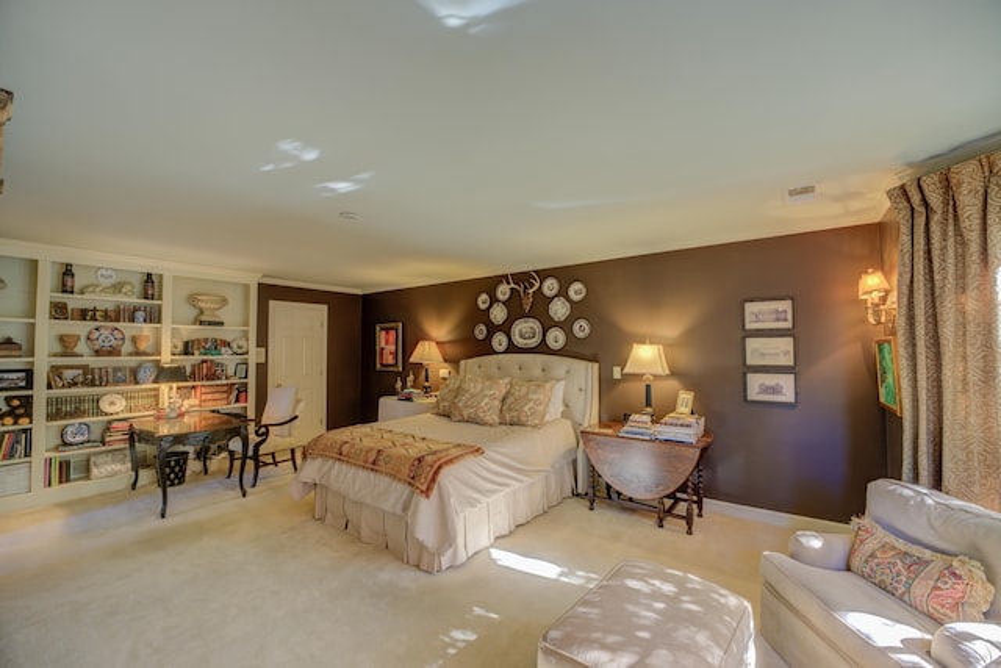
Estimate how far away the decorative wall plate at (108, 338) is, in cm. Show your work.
Endpoints: (86, 338), (126, 338)
True size ≈ 38.1 cm
Size in the image = 126 - 86 = 40 px
Focal length ≈ 430 px
Depth = focal length × true size / size in the image = 430 × 38.1 / 40 = 409.6 cm
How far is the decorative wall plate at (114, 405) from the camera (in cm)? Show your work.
Endpoints: (98, 404), (126, 404)
True size ≈ 26.6 cm
Size in the image = 126 - 98 = 28 px
Depth = focal length × true size / size in the image = 430 × 26.6 / 28 = 408.5 cm
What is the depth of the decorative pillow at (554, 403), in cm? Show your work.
Endpoints: (561, 379), (552, 421)
True size ≈ 39.8 cm
Size in the image = √((561 - 552)² + (421 - 379)²) = 43 px
Depth = focal length × true size / size in the image = 430 × 39.8 / 43 = 398.0 cm
